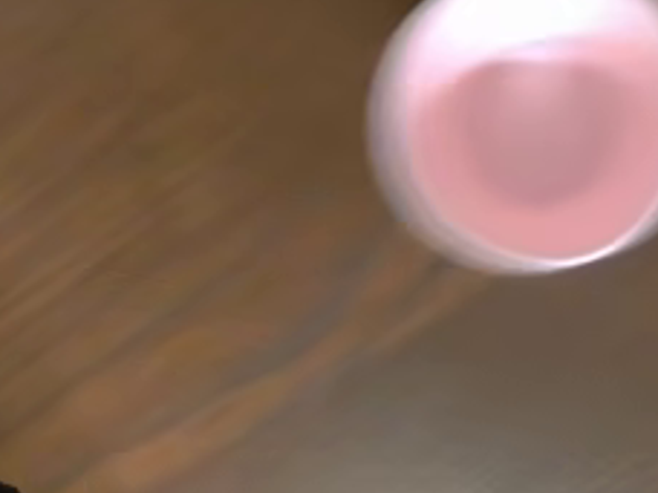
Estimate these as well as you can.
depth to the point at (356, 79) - 12.4 inches
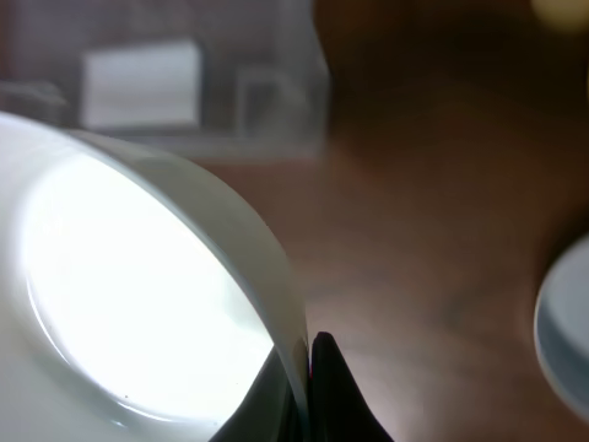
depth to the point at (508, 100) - 10.7 inches
